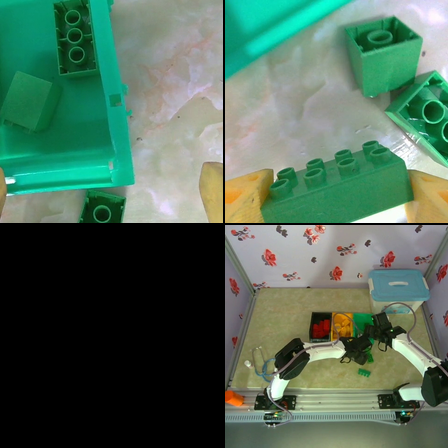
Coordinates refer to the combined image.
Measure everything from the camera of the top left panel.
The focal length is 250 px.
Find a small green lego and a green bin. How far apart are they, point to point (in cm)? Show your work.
Small green lego: at (102, 212), depth ≈ 18.6 cm
Green bin: at (105, 59), depth ≈ 14.1 cm
Offset across the image ≈ 11.2 cm
Depth offset = 18.6 - 14.1 = 4.5 cm
Distance = sqrt(offset across the image^2 + depth offset^2) = sqrt(11.2^2 + 4.5^2) = 12.1 cm
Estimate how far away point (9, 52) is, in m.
0.234
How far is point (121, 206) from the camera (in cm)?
18.8
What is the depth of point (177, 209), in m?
0.194
